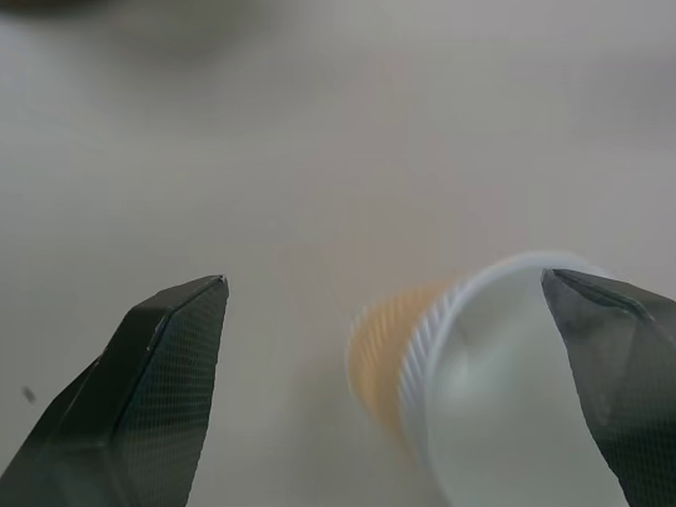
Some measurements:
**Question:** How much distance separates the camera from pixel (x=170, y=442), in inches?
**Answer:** About 2.8 in.

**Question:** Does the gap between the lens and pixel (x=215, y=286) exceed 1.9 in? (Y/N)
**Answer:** Y.

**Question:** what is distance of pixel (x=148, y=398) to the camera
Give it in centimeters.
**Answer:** About 6.5 cm.

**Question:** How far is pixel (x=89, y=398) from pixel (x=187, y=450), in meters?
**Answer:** About 0.022 m.

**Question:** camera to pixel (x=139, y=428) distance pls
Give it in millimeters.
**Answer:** About 63 mm.

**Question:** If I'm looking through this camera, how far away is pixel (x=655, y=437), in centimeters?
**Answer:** About 7.0 cm.

